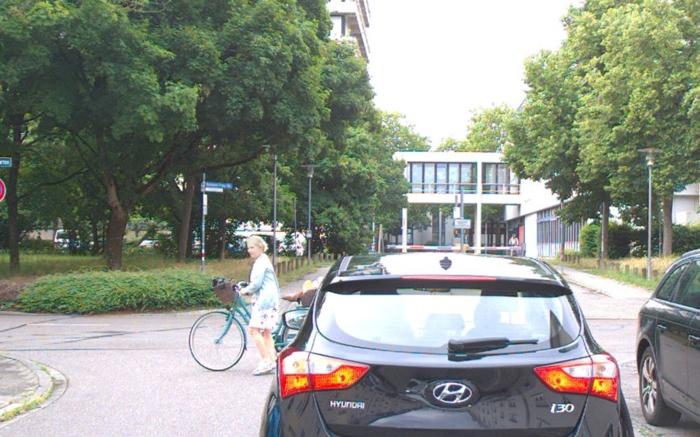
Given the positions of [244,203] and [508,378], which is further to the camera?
[244,203]

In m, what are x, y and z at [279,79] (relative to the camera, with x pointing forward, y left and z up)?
(29.77, 2.01, 3.76)

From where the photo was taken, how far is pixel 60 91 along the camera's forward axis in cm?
2933

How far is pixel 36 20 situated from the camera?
74.8 ft

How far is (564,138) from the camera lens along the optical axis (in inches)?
1861

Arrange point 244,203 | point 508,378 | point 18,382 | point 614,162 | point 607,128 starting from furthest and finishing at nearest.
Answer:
point 244,203, point 607,128, point 614,162, point 18,382, point 508,378

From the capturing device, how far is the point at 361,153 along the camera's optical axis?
60.0 m

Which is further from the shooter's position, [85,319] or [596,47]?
[596,47]

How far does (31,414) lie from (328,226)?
46521 millimetres

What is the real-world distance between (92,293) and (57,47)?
8444 mm

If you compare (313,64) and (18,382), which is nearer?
(18,382)

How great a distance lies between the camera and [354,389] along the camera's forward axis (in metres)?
4.49

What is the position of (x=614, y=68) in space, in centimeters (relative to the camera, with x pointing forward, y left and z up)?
(4329, -1117, 603)

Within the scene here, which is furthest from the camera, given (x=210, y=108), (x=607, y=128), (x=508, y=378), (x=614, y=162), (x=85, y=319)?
(x=607, y=128)

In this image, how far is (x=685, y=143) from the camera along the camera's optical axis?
135 feet

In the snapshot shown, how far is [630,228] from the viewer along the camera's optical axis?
5456cm

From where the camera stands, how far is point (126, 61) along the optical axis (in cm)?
2708

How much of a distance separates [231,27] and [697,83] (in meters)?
20.9

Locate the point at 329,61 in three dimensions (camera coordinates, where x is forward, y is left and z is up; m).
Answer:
(35.92, 0.70, 5.15)

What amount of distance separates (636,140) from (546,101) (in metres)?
7.12

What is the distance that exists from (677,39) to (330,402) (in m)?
39.0

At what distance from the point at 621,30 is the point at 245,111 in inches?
790

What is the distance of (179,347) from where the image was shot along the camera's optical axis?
1596cm
